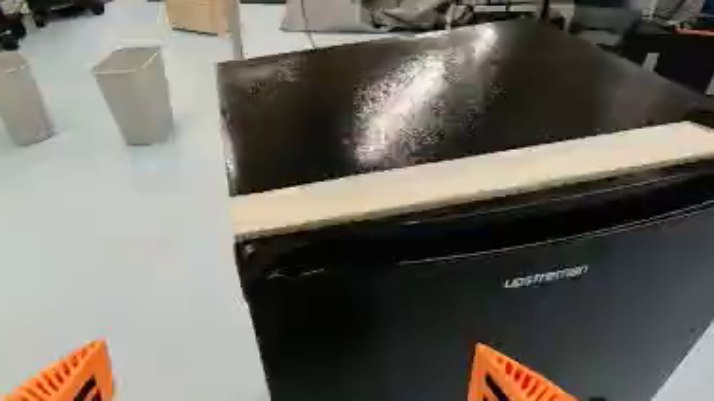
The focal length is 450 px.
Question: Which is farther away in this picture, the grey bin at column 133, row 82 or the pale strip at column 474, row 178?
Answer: The grey bin.

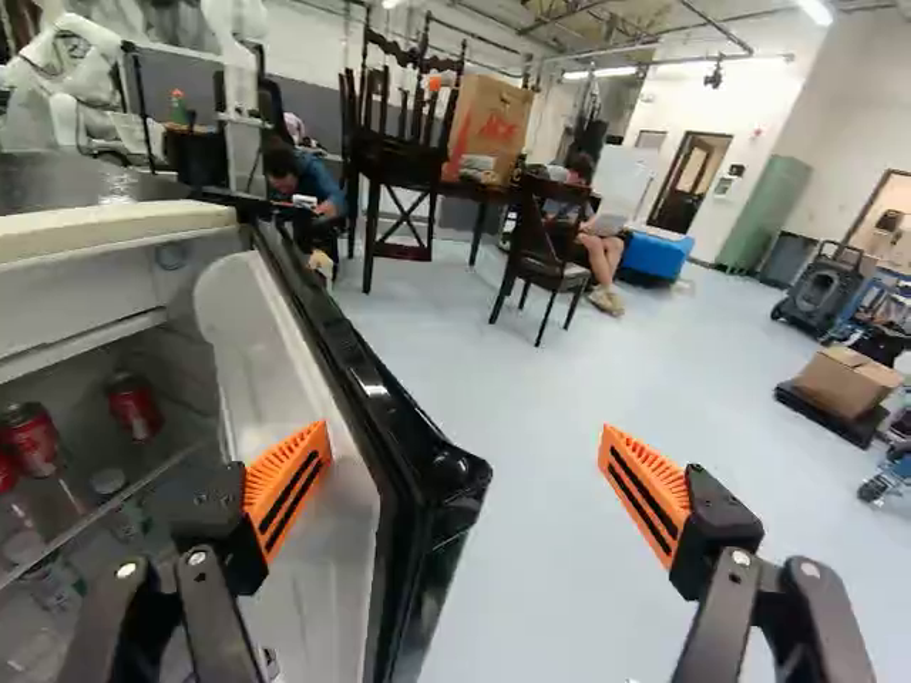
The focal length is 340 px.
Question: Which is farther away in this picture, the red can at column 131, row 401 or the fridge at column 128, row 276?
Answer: The red can.

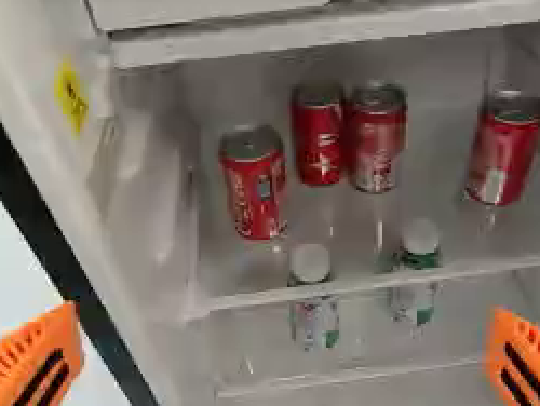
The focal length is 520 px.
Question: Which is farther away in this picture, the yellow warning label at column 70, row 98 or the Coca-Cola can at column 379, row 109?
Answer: The Coca-Cola can.

